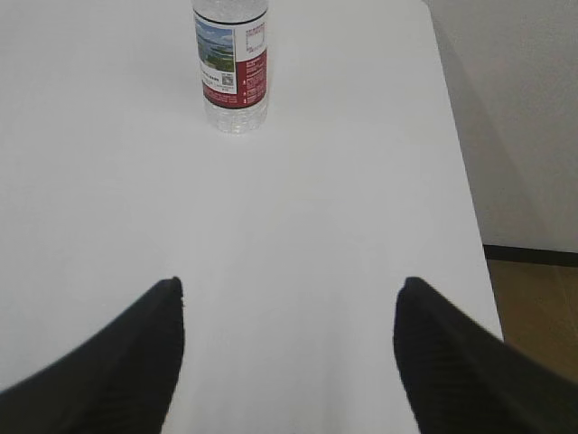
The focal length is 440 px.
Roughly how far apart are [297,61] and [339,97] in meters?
0.08

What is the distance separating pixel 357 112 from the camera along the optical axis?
1.606ft

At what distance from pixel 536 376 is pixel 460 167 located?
397 millimetres

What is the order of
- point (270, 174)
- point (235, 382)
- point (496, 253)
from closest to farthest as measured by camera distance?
point (235, 382)
point (270, 174)
point (496, 253)

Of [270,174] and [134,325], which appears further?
[270,174]

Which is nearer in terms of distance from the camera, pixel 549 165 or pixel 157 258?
pixel 157 258

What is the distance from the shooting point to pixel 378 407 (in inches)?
11.66

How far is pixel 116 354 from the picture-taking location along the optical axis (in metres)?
0.08

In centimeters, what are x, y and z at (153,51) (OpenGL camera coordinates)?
(-16.2, 17.7, -52.7)

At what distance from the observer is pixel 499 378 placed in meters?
0.07

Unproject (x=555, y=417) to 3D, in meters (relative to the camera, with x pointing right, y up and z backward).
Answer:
(0.038, -0.031, -0.064)

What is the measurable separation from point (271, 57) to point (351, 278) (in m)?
0.31

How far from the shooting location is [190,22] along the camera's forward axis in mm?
568

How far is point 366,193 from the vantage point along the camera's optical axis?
416 mm

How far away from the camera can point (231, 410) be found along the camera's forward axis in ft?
0.95

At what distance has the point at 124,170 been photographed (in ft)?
1.36

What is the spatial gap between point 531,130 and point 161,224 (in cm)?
74.3

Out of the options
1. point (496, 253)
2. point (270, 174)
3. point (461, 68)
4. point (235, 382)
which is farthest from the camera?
point (496, 253)

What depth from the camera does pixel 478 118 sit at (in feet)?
2.72

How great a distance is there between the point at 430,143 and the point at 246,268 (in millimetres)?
241

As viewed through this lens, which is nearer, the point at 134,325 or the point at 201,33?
the point at 134,325

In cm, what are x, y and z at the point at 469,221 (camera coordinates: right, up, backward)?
(16.0, -1.8, -40.0)

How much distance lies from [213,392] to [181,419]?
0.082 feet
